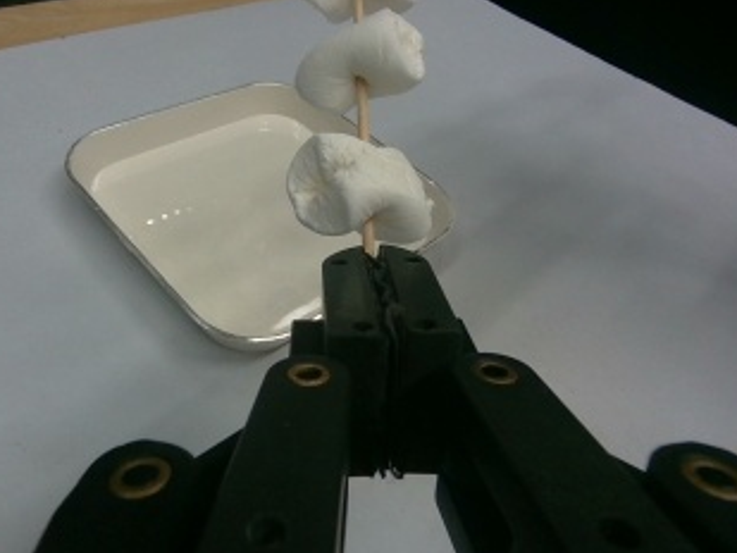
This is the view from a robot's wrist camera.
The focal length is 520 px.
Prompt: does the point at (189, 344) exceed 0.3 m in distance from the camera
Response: Nope

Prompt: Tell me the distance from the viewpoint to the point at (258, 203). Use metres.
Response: 0.263 m

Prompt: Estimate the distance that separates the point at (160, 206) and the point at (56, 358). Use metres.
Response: 0.091 m

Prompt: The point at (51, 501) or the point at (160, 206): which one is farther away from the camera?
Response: The point at (160, 206)

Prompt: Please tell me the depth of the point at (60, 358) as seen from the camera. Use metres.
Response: 0.184 m

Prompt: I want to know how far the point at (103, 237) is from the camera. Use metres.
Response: 0.226 m

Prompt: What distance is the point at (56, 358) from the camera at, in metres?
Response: 0.184 m

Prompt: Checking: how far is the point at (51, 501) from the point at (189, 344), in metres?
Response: 0.071 m

